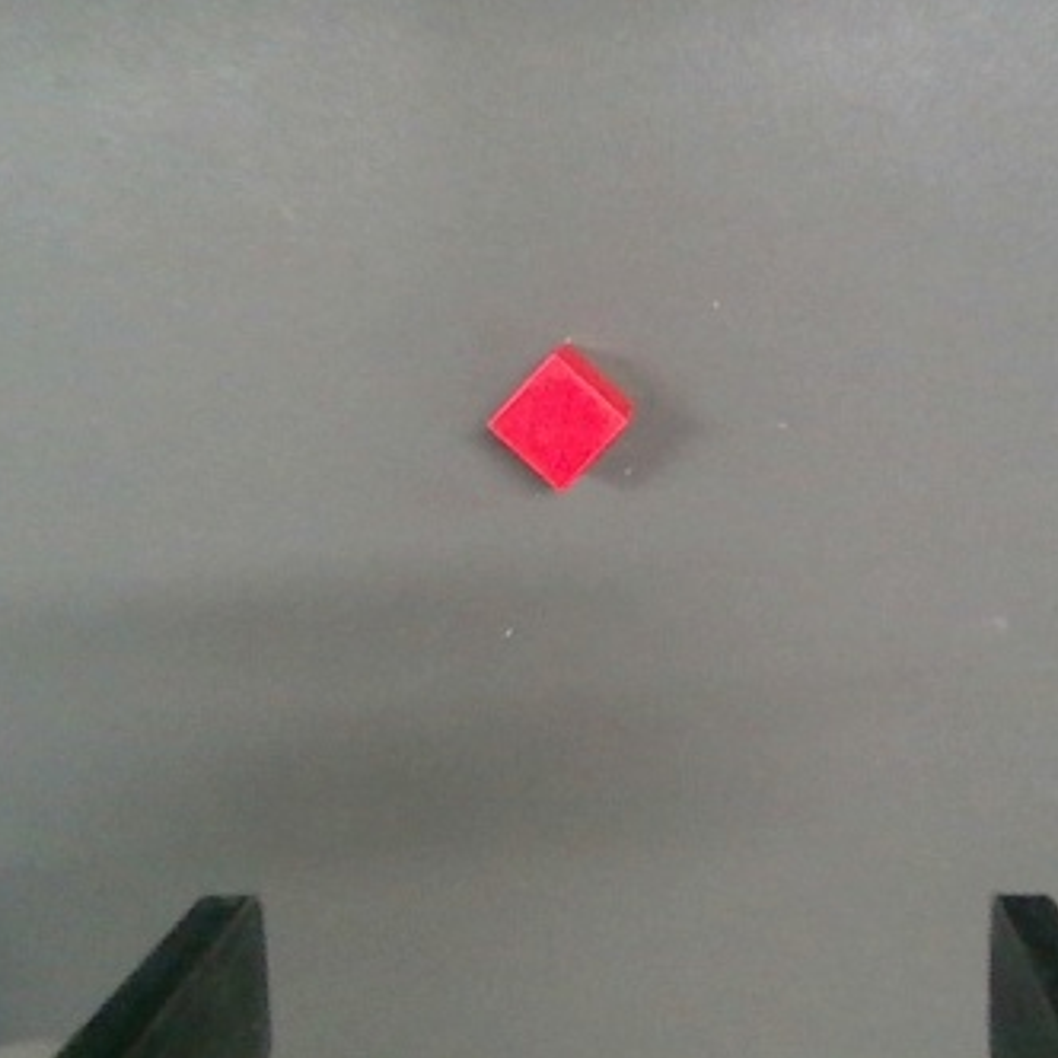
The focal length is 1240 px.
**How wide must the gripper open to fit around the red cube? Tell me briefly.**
4.4 centimeters or so.

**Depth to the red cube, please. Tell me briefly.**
Roughly 43.5 centimeters.

